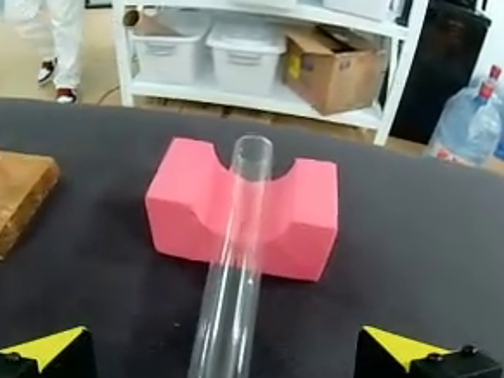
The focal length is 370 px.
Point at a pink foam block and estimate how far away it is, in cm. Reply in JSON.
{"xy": [293, 226], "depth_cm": 14.3}
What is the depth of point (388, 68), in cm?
138.2
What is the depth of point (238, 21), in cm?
148.7
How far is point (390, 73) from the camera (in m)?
1.36
